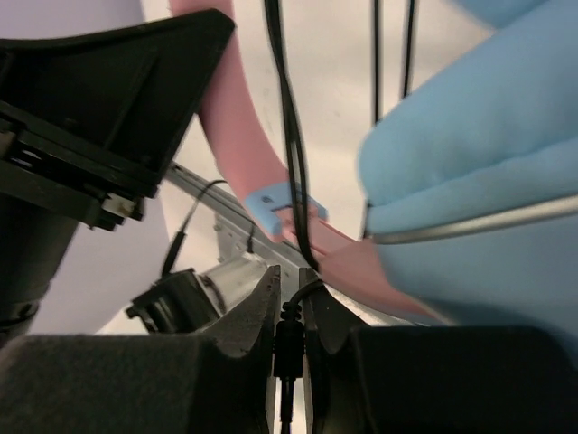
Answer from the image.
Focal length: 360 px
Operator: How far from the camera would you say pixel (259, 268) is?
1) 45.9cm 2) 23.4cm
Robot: 1)
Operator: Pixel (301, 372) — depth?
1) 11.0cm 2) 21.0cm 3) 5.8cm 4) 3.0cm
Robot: 1)
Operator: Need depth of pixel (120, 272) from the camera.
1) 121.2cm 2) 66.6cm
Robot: 2)
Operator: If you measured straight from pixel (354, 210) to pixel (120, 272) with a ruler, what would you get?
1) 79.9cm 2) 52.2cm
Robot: 2)
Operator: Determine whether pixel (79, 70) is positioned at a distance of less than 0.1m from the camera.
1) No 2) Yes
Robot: 1)
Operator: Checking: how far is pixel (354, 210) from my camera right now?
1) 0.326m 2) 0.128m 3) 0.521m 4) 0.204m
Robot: 1)
